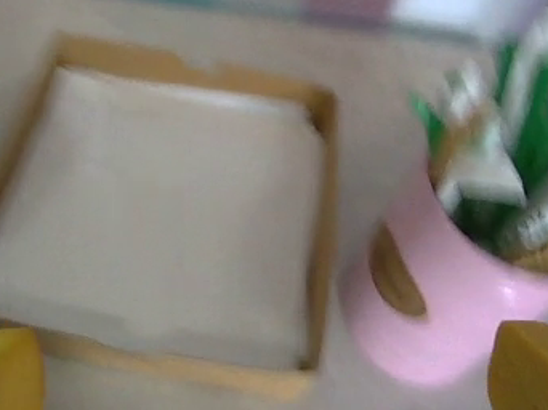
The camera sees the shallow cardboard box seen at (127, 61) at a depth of 470 millimetres.
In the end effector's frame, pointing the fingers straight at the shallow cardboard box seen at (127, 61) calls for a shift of 98 millimetres to the left and 93 millimetres down.
